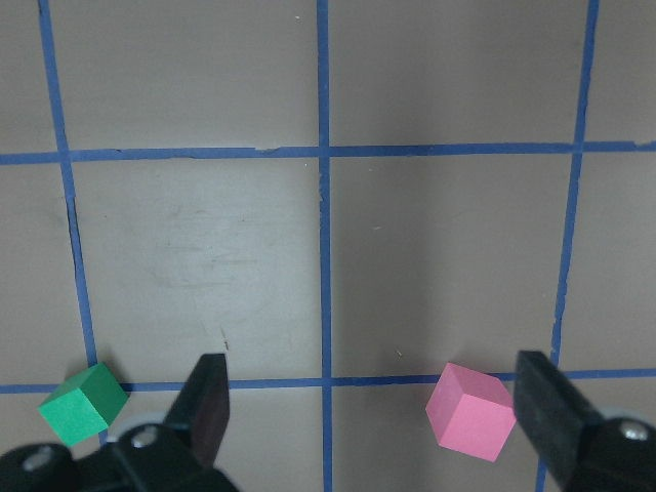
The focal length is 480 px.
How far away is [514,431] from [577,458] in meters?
0.495

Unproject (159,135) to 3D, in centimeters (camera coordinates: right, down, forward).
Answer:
(-16.1, -9.9, 43.5)

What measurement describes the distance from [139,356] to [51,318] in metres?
0.093

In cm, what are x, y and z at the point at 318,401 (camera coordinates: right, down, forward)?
(-1.9, 16.6, 50.6)

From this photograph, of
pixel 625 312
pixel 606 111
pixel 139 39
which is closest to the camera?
pixel 139 39

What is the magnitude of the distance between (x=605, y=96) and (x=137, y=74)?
0.423 meters

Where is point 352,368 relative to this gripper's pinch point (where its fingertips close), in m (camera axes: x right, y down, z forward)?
(0.005, 0.090, 0.339)

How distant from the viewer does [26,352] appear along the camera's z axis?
1.582 feet

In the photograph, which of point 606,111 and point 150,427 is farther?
point 606,111

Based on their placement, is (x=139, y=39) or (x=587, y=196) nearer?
(x=139, y=39)

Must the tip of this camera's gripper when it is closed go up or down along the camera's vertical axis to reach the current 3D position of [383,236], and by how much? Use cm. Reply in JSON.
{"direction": "up", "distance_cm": 4.6}

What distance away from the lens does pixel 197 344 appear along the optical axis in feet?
1.595

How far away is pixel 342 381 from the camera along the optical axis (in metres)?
0.502

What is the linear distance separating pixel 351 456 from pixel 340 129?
348mm

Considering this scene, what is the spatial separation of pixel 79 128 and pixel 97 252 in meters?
0.116

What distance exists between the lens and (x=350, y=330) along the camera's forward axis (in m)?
0.488

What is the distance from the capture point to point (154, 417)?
0.501 meters

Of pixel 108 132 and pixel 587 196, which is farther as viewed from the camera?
pixel 587 196

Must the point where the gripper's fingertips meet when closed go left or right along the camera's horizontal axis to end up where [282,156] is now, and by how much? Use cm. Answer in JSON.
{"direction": "left", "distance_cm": 6.1}

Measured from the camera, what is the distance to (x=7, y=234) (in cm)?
45.3

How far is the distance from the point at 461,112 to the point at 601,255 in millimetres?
203

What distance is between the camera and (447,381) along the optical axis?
0.481 metres

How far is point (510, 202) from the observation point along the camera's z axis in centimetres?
46.1

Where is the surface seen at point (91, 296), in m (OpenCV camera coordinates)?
(-0.240, 0.052, 0.470)

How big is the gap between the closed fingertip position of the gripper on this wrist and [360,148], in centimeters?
31.2

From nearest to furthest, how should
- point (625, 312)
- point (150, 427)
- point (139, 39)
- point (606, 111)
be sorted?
point (150, 427)
point (139, 39)
point (606, 111)
point (625, 312)

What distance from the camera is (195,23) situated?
1.357 ft
